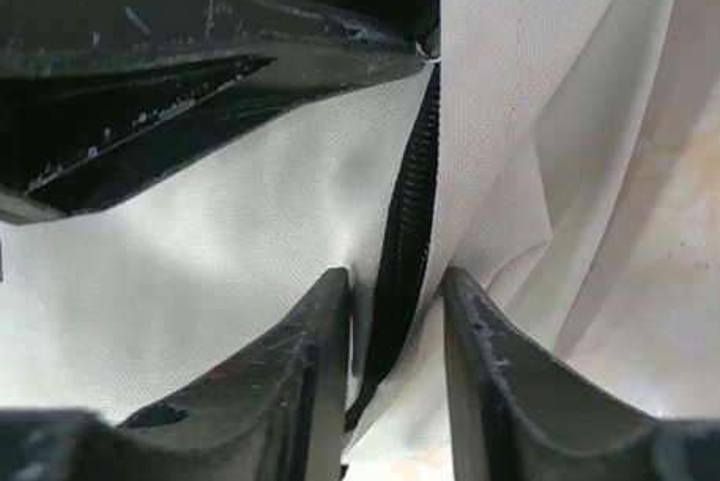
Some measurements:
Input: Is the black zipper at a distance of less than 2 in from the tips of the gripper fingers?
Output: Yes
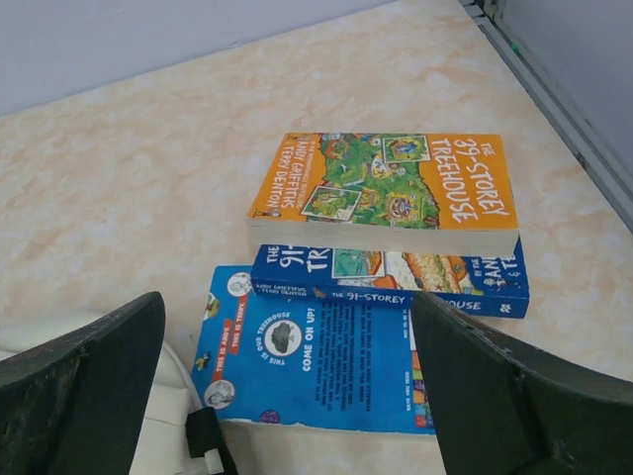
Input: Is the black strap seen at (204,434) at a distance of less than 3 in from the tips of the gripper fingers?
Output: No
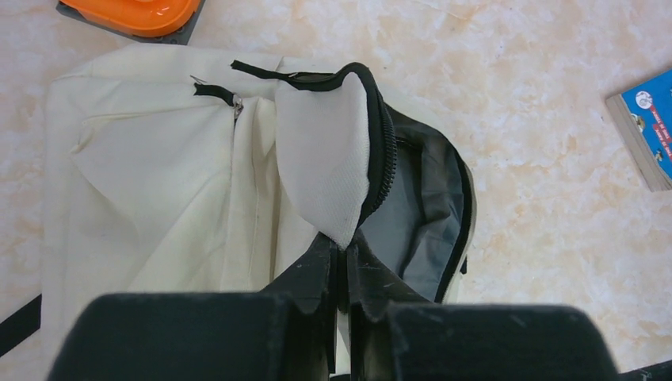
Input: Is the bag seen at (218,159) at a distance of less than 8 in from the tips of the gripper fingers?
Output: Yes
